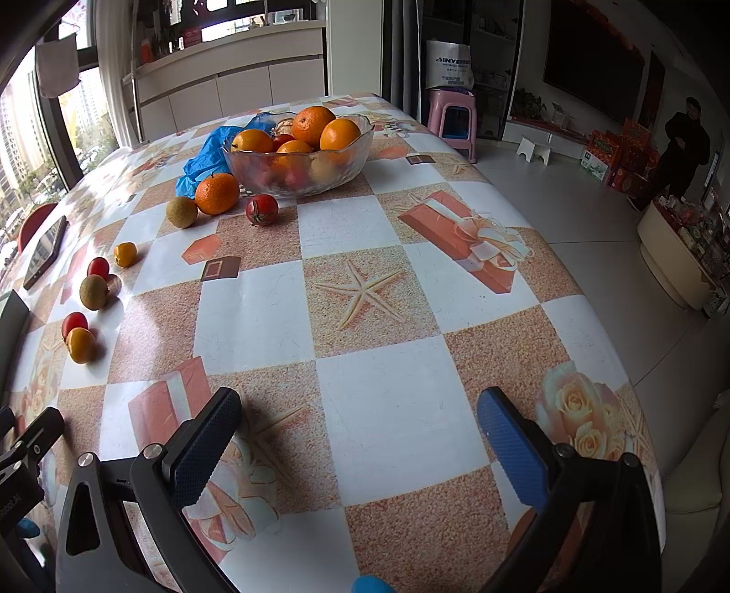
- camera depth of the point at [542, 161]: 68.4 in
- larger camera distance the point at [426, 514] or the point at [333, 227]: the point at [333, 227]
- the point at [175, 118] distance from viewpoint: 40.1 in
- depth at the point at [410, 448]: 4.0 in
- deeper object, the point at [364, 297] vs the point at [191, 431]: the point at [364, 297]
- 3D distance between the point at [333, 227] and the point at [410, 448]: 5.6 in
